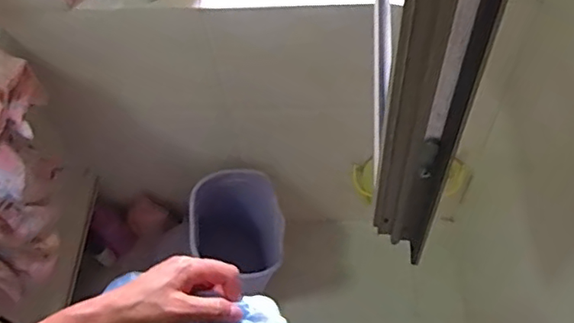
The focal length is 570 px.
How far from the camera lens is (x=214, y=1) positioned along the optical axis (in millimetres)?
1012

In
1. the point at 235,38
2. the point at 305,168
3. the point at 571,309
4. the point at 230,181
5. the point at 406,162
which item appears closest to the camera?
the point at 406,162

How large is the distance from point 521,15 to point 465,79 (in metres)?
0.602

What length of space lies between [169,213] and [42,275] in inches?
19.59

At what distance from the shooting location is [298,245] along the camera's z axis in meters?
1.910

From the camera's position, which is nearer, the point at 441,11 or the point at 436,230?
the point at 441,11

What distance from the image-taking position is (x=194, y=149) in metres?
1.702

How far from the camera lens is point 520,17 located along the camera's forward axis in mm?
932

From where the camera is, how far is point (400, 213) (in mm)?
651

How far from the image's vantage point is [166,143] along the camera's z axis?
5.373ft

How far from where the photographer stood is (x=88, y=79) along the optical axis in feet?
4.479

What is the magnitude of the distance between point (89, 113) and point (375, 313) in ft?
3.428

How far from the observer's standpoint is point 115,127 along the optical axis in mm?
1514

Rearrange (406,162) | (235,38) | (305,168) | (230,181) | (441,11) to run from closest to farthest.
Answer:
1. (441,11)
2. (406,162)
3. (230,181)
4. (235,38)
5. (305,168)

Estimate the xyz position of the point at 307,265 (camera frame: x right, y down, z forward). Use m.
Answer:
(0.068, 0.342, 1.907)

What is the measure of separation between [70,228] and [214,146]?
1.574 ft

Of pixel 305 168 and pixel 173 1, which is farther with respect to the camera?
pixel 305 168

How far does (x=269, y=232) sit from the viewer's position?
1.393 metres

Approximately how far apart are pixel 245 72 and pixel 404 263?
0.767 metres

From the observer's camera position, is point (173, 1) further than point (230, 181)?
No

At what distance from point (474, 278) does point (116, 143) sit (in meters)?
1.062

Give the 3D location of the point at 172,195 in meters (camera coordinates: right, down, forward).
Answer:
(-0.343, 0.099, 1.730)

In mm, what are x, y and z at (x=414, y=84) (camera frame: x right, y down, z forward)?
(103, -62, 452)
